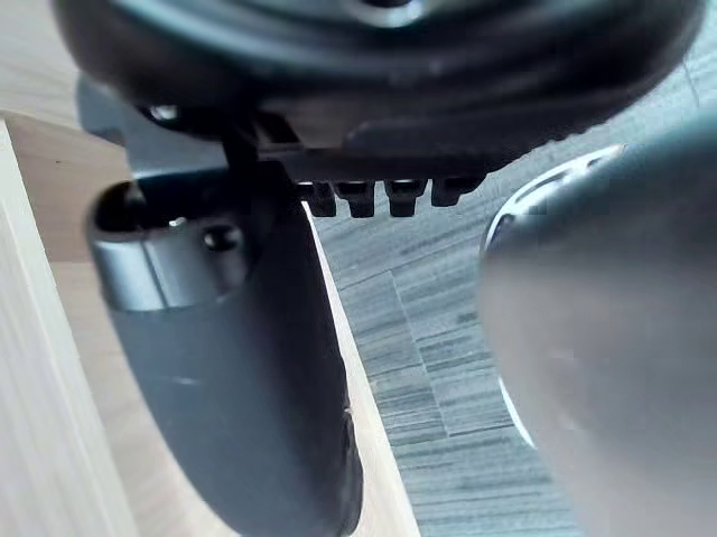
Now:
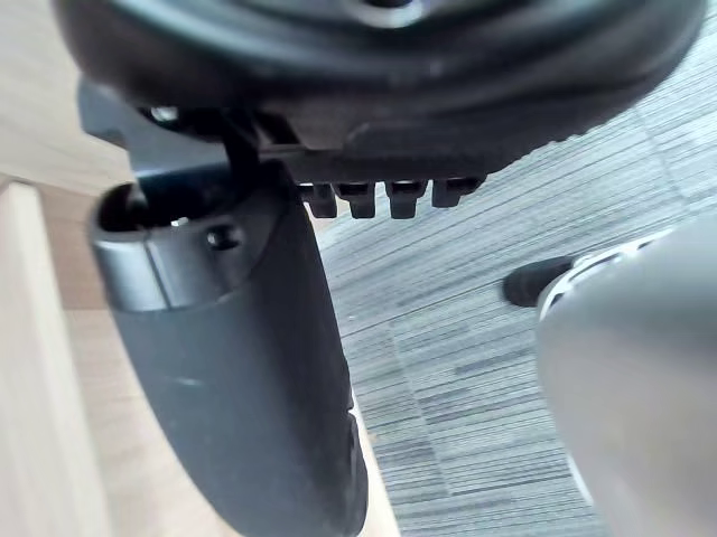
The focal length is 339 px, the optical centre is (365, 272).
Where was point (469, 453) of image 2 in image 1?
[469, 397]
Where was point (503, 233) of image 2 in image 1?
[515, 177]
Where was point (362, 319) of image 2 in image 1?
[364, 269]
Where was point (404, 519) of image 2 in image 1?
[404, 459]
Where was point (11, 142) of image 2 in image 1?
out of view
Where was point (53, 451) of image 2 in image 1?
[50, 406]
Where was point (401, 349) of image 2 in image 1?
[404, 299]
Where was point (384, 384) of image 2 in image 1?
[386, 333]
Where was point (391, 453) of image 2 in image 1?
[392, 399]
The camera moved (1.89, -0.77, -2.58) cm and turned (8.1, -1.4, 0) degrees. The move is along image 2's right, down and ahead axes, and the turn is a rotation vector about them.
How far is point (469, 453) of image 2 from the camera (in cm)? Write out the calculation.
In image 1: (469, 397)
Lens distortion: small
Corrected for the turn = (469, 397) rotated by (-8.1, 1.4, 0) degrees = (485, 456)
Shift in x = 485 - 469 = 16 px
Pixels from centre = 485 - 365 = 120 px
Depth = (focal length * move right - pixels from centre * move ahead) / shift = (339 * 1.89 - 120 * (-2.58)) / 16 = (640.71 - (-309.6)) / 16 = 950.31 / 16 = 59.4 cm
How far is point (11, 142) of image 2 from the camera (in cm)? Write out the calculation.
In image 1: out of view, so can't triangulate
Estimated depth: about 25.7 cm
